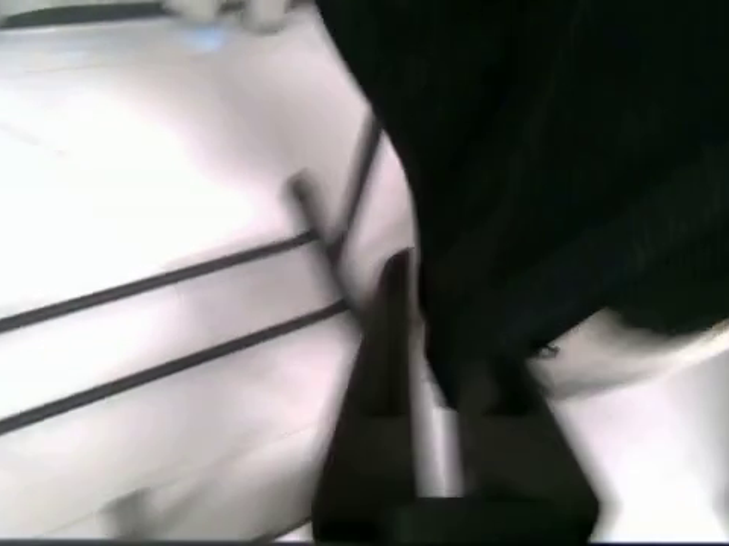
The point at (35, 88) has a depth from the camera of 90.6 cm.
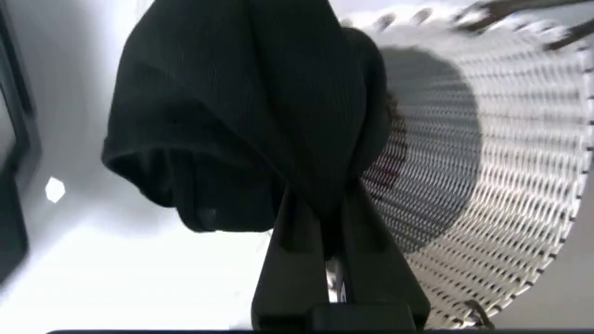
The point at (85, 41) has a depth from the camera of 48.2 cm.
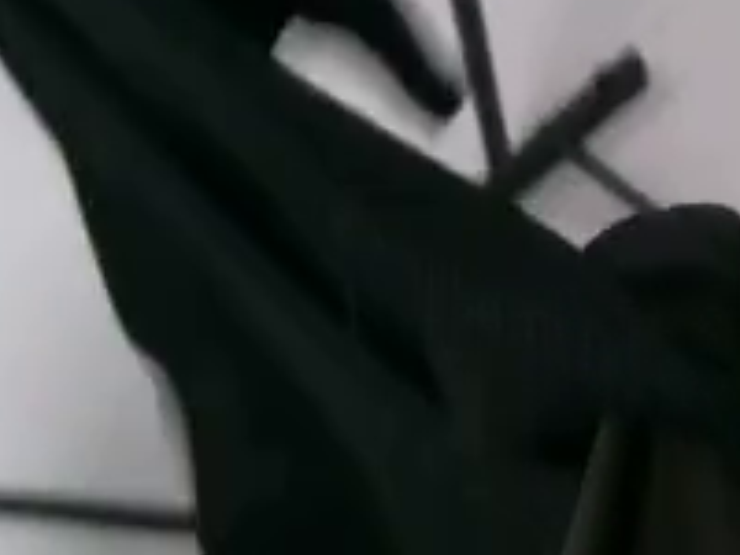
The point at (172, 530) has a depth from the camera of 111.7 cm.
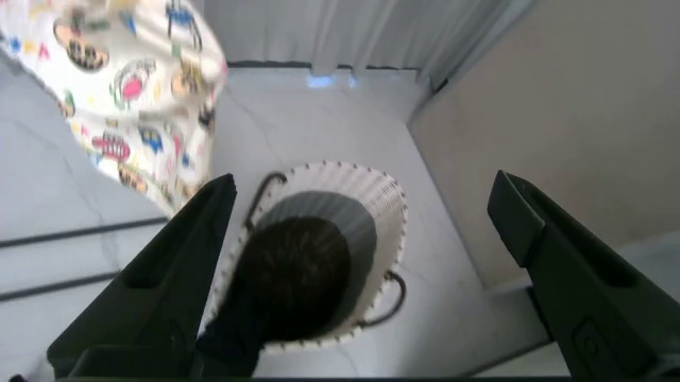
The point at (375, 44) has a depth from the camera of 149.3 cm.
